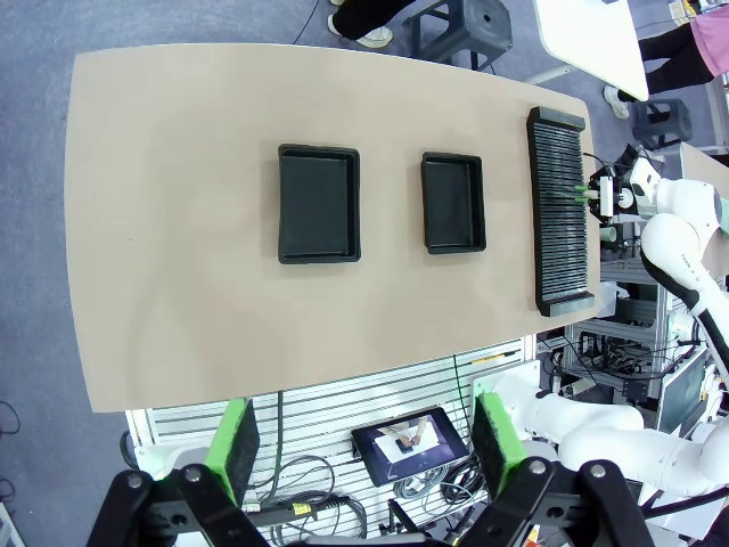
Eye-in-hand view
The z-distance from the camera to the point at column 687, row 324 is 145.0 cm.
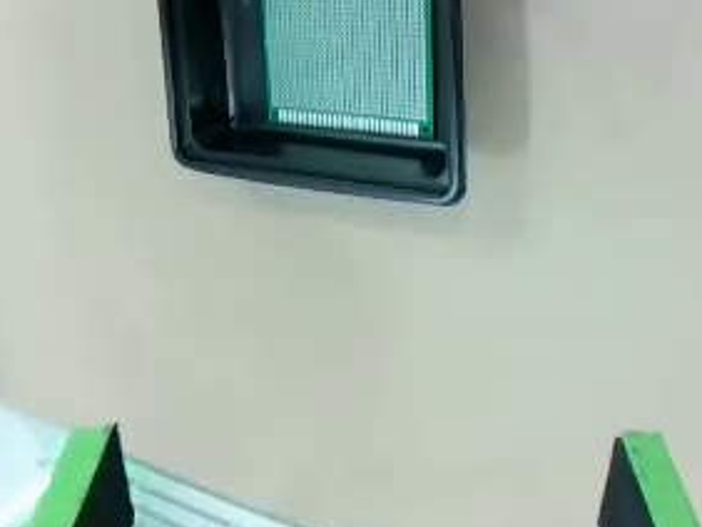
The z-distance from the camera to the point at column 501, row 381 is 37.0 cm.
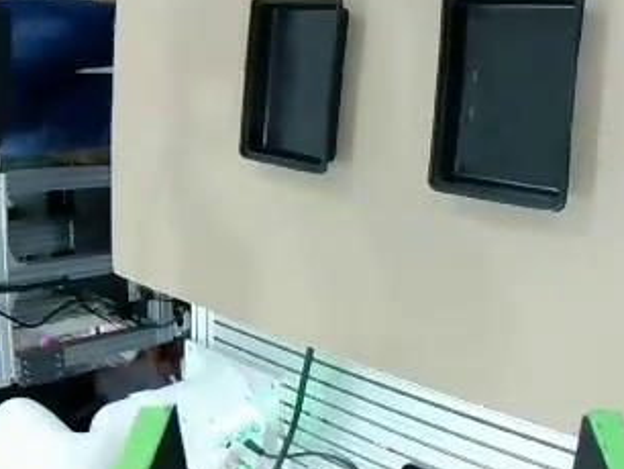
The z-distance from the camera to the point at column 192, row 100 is 95.4 cm.
